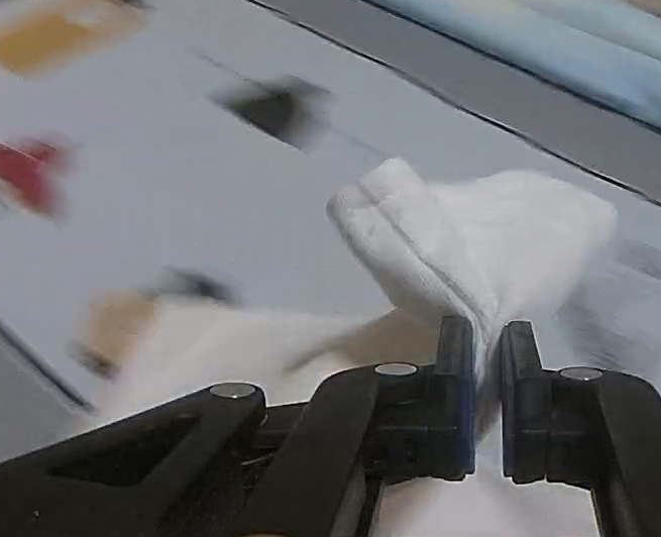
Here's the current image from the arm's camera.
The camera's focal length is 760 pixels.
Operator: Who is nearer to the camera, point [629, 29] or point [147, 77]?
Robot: Point [147, 77]
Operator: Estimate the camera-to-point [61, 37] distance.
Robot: 50.8 centimeters
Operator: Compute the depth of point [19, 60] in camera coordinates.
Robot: 48.1 centimeters
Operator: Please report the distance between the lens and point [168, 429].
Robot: 9.5 centimeters
